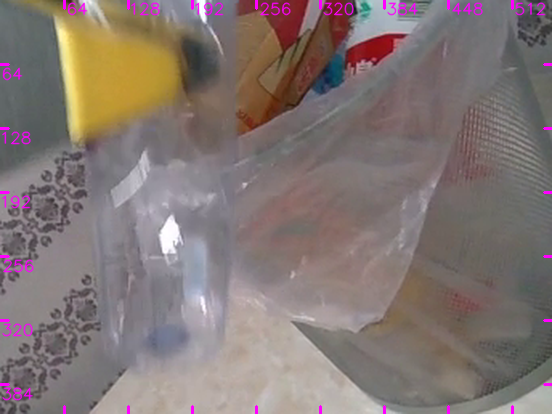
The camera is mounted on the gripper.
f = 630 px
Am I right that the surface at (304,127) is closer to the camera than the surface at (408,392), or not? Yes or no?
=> yes
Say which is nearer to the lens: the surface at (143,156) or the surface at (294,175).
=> the surface at (143,156)
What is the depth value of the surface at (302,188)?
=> ~32.7cm
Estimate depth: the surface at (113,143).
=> ~22.0cm
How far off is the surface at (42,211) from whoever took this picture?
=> ~76.7cm
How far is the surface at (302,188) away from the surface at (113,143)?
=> ~12.8cm
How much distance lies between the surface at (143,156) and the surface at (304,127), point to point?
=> ~10.4cm
